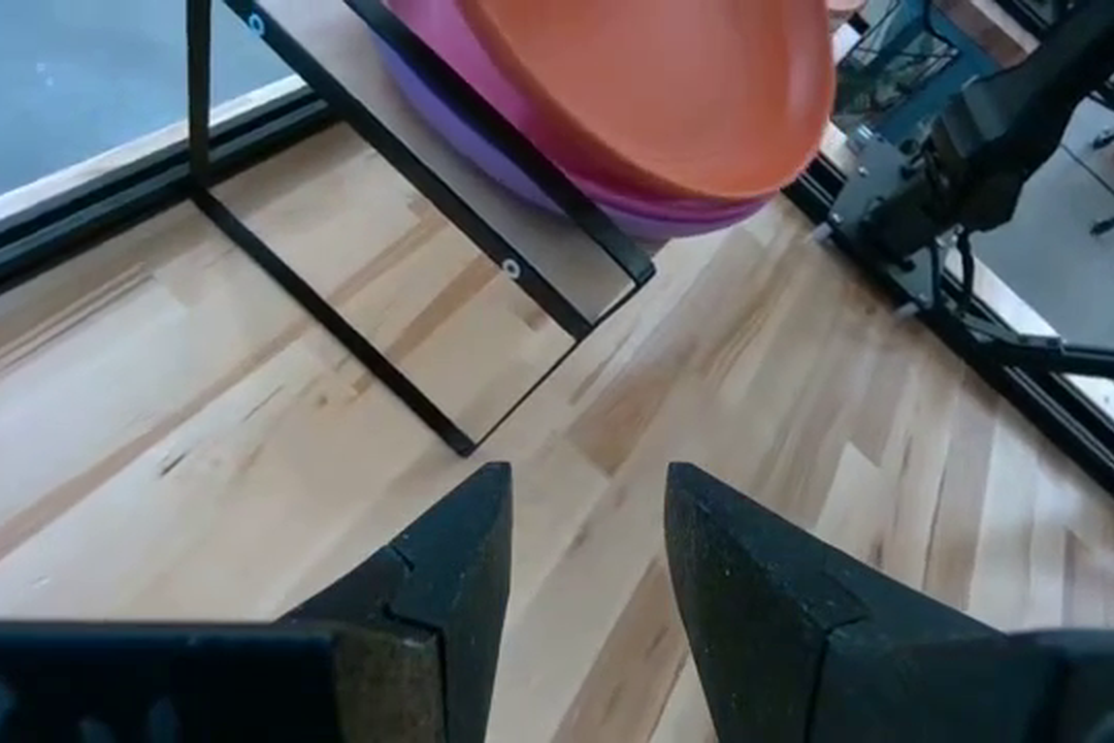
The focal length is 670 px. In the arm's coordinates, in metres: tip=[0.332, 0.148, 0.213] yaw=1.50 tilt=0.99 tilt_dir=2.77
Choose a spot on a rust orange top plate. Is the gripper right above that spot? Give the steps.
Rust orange top plate: pixel (681, 85)
Where the gripper would land: (345, 686)
Gap right in the picture ≈ 0.068 m
Gap up in the picture ≈ 0.202 m
Picture right, in the arm's axes = (cos(yaw), sin(yaw)) = (cos(1.50), sin(1.50)) = (0.071, 0.997)
Picture up, in the arm's axes = (-sin(yaw), cos(yaw)) = (-0.997, 0.071)
Move = gap right × picture right + gap up × picture up = 0.068 × (0.071, 0.997) + 0.202 × (-0.997, 0.071) = (-0.197, 0.082) m
New position = tip + move = (0.332, 0.148) + (-0.197, 0.082) = (0.135, 0.230) m
Distance to move = √((-0.197)² + 0.082²) = 0.213 m
Lined up (within 0.02 m)? 0.213 ≥ 0.02, so no
